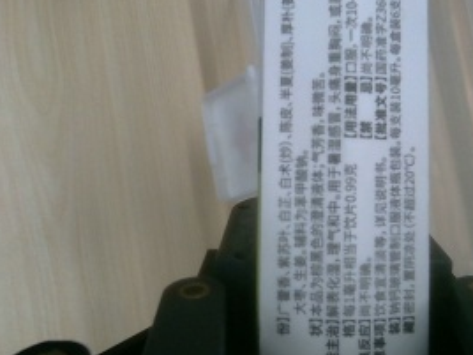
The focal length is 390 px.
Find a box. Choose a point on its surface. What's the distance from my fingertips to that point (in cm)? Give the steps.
Where the fingertips would meet: pixel (310, 223), depth ≈ 11.2 cm
Box: pixel (343, 166), depth ≈ 6.8 cm
Ahead = object depth − fingertip depth = 6.8 − 11.2 = -4.4 cm
Right of the fingertips ≈ 0.2 cm
Down from the fingertips ≈ -1.3 cm
Total distance = √(ahead² + right² + down²) = √((-4.4)² + 0.2² + (-1.3)²) = 4.6 cm
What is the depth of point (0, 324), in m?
0.27
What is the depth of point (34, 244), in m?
0.27
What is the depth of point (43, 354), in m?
0.06
